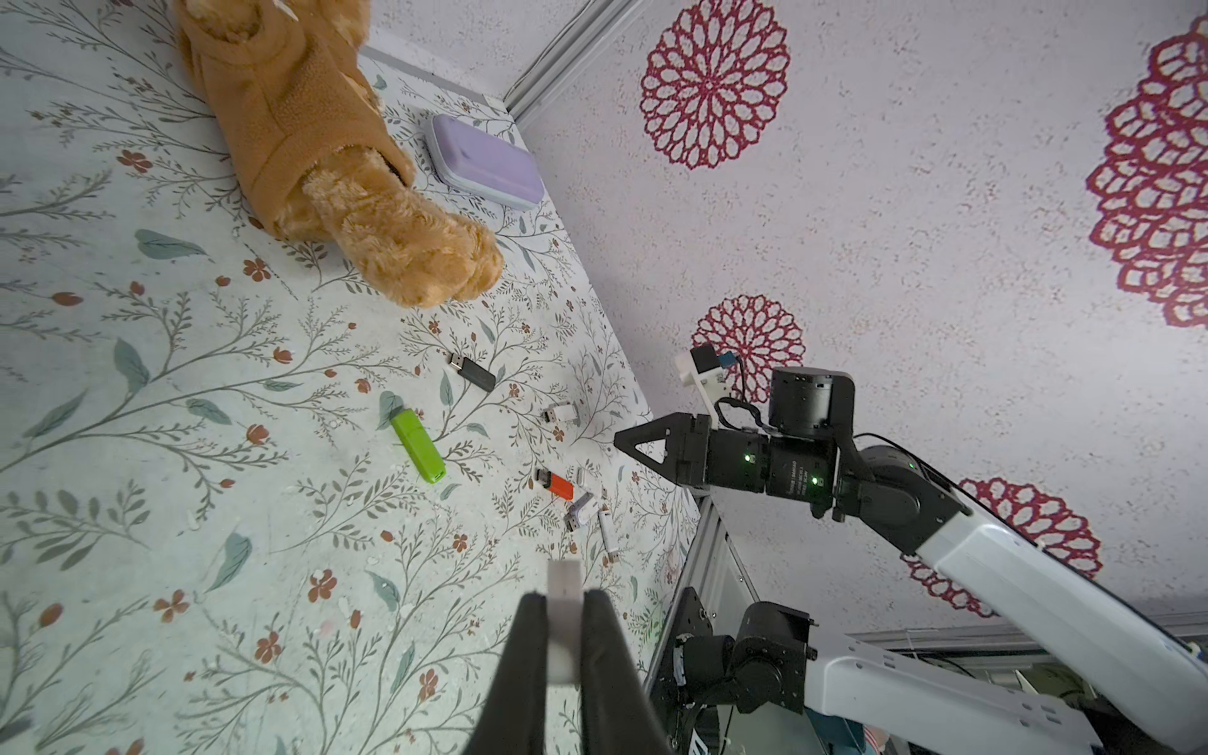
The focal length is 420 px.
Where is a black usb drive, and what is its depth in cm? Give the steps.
Pixel: (472, 370)
Edges: (450, 357), (495, 386)
Size in the image = sqrt((495 - 450)**2 + (386 - 357)**2) = 54 px
Physical size ~ 5.2 cm
Distance = focal length * physical size / size in the image = 420 * 5.2 / 54 = 40.4 cm
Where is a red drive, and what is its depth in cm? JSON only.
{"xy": [560, 486], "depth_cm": 45.9}
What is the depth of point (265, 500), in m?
0.255
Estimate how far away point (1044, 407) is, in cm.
56.8
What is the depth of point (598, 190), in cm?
75.2
